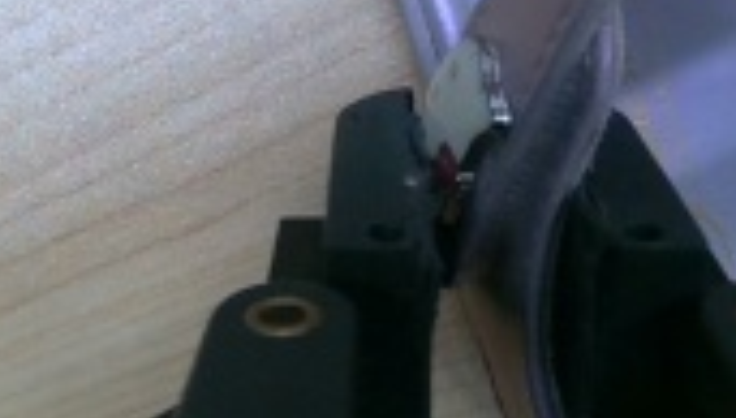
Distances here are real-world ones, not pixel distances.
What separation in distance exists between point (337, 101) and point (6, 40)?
4.8 centimetres

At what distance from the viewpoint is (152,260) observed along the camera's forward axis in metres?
0.138

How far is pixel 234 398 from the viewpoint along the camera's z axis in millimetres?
65

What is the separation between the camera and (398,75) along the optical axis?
135 millimetres

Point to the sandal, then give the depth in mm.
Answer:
(673, 10), 104 mm

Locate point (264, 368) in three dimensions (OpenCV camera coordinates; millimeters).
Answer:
(-7, 11, 67)

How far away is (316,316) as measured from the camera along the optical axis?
0.072 metres

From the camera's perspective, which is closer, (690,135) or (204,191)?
(690,135)

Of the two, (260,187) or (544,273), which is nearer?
(544,273)

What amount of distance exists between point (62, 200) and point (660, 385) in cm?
9.0

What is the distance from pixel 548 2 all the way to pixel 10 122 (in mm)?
94

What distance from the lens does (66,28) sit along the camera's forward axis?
13.3 centimetres

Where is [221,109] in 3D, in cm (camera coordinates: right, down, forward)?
(-2.1, -1.5, 13.5)

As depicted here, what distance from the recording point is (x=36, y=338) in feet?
0.455

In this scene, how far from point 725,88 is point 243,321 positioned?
64mm

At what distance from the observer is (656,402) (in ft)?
0.265

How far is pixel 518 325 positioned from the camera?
0.085 metres

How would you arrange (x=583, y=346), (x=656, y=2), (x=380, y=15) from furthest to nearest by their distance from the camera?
(x=380, y=15)
(x=656, y=2)
(x=583, y=346)
